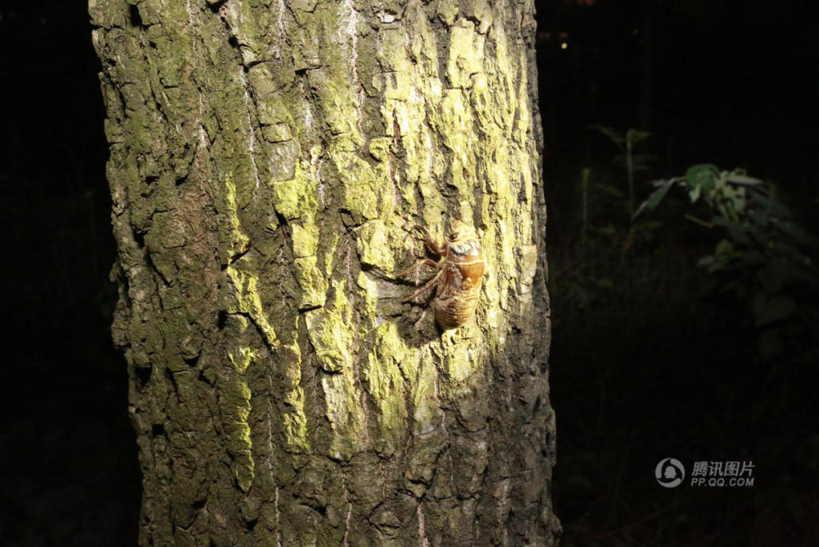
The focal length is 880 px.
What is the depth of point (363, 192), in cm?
27.6
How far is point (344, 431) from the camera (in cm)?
28.7
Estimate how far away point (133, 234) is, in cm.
29.6
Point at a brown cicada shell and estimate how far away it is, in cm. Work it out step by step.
Pixel: (453, 275)
Opposite edges: (450, 328), (456, 219)
Apparent size = sqrt((456 - 450)**2 + (328 - 219)**2) = 109 px
Real size ~ 3.5 cm
Distance = focal length * real size / apparent size = 880 * 3.5 / 109 = 28.3 cm
